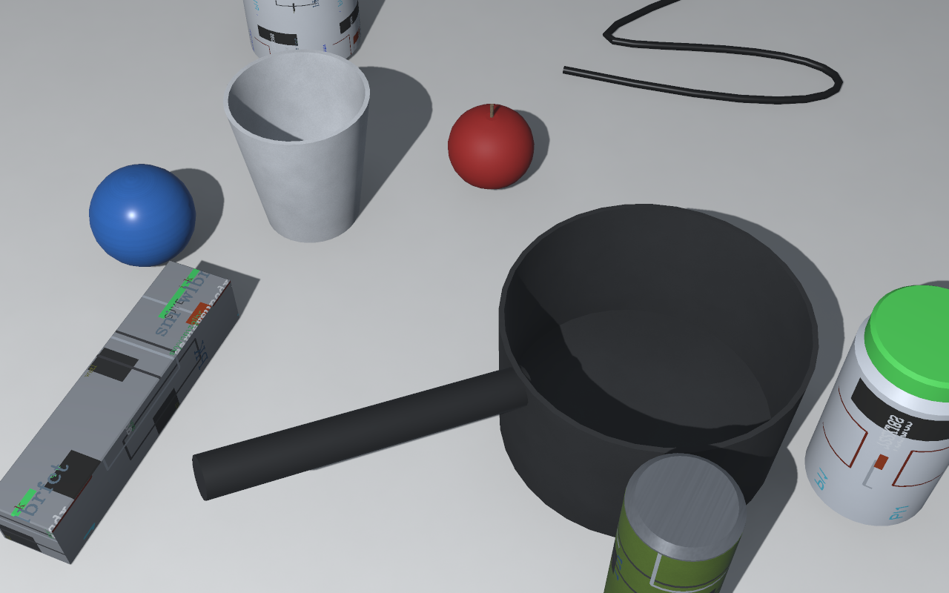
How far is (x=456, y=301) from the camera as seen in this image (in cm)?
73.7

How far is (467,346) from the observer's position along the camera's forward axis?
714 mm

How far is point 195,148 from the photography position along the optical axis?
82.8 cm

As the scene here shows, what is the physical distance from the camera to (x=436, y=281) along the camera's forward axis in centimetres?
74.8

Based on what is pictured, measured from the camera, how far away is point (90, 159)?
820 mm

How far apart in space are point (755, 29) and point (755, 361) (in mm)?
352

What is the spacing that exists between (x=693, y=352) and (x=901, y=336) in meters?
0.173

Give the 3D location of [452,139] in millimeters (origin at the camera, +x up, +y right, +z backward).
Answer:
(107, -15, -777)

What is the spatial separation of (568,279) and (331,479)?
0.184 m

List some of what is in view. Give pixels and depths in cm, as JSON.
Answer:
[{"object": "pot", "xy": [606, 356], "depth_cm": 70.4}]

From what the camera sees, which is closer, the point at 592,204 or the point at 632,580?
the point at 632,580

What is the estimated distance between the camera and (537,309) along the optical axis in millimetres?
689

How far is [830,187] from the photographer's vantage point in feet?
2.648

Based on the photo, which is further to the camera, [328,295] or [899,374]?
[328,295]

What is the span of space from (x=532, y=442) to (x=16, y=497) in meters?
0.274

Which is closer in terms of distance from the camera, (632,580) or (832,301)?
(632,580)

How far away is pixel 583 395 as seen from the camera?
2.249ft

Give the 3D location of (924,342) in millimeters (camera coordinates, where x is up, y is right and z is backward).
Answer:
(-22, 217, -547)
